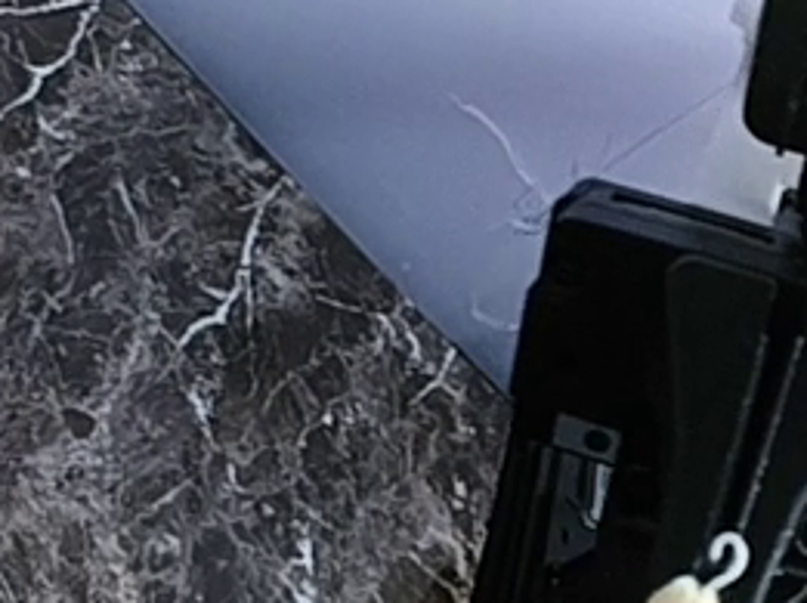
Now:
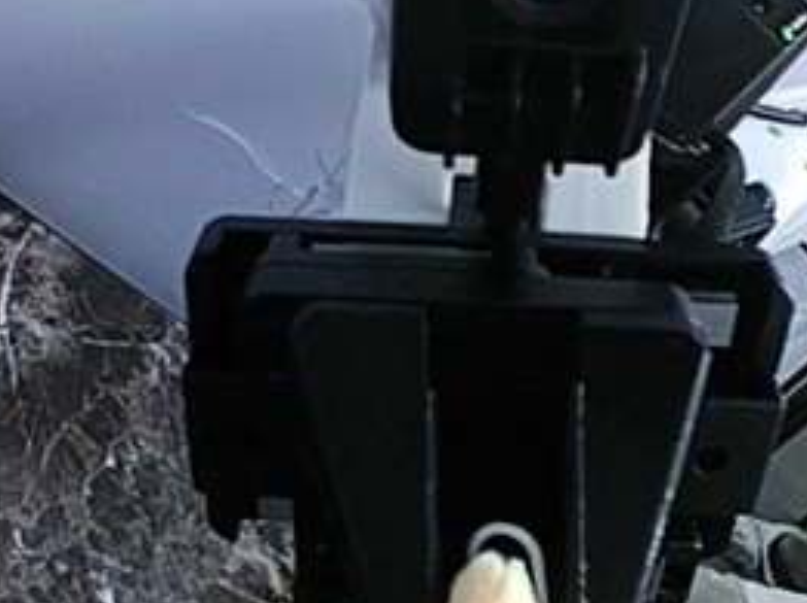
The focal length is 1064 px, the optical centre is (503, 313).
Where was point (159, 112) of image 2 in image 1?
[426, 93]
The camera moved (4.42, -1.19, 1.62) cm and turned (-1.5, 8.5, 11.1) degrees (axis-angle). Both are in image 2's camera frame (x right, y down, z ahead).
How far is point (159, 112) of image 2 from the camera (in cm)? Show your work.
Match in image 1: (426, 93)
Lens distortion: too large to triangulate
Depth ≈ 67.6 cm
